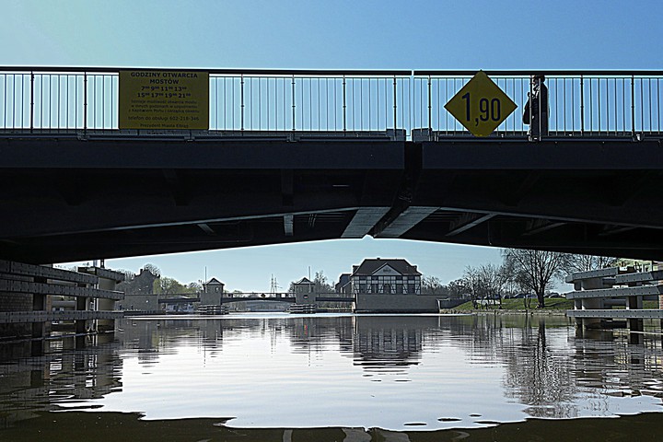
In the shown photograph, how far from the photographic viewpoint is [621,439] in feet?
22.2

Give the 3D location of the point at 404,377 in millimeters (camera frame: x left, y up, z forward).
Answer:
(-1096, -2338, 11828)

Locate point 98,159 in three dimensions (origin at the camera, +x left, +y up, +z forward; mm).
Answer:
(4415, 1158, 14938)

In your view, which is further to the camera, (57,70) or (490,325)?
(490,325)

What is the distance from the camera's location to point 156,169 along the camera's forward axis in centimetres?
1519

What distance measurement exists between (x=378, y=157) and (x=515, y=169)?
267 cm

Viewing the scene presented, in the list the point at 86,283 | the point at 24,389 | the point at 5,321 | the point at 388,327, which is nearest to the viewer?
the point at 24,389

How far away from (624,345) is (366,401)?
1246 centimetres

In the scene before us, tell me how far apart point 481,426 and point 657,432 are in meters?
1.58

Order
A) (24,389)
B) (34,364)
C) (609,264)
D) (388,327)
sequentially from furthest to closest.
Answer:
(609,264), (388,327), (34,364), (24,389)

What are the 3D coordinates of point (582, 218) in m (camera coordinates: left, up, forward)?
(-5.27, 0.05, 16.59)

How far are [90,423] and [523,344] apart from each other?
1480 cm

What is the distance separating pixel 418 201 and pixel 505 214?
6.22 ft

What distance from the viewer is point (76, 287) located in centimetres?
2572

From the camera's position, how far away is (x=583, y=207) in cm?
1664

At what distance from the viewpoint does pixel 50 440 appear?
6855 mm

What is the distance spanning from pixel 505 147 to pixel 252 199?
17.6 ft

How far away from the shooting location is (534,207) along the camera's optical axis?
1667 centimetres

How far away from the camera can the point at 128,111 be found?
16.0 m

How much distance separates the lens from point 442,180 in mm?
15961

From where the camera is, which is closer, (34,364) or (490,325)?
(34,364)

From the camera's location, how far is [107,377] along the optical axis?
476 inches

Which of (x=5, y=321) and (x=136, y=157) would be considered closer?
(x=136, y=157)
